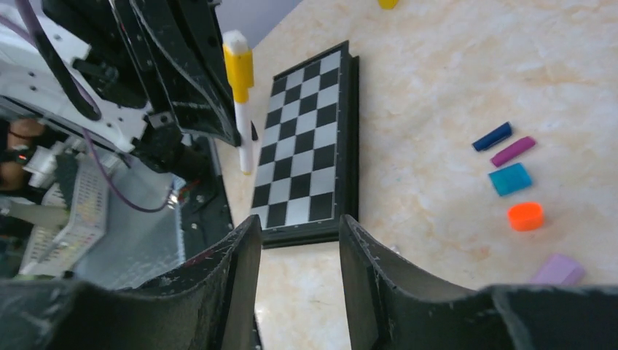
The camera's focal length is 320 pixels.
- Could you figure out which of the surface at x=240, y=98 and the surface at x=337, y=316 is farther away? Use a full sentence.
- In terms of distance to the camera, between the surface at x=240, y=98 and the surface at x=337, y=316 the larger belongs to the surface at x=337, y=316.
- Could you figure out which of the surface at x=587, y=277 and the surface at x=423, y=255 is farther away? Use a full sentence.
- In terms of distance to the camera, between the surface at x=587, y=277 and the surface at x=423, y=255 the larger belongs to the surface at x=423, y=255.
- Could you figure out which of the surface at x=582, y=280 and the surface at x=358, y=187 is farther away? Use a full sentence.
- In terms of distance to the camera, between the surface at x=582, y=280 and the surface at x=358, y=187 the larger belongs to the surface at x=358, y=187.
- Please verify whether the lens is less than 50cm from the surface at x=89, y=190. Return a boolean.
- False
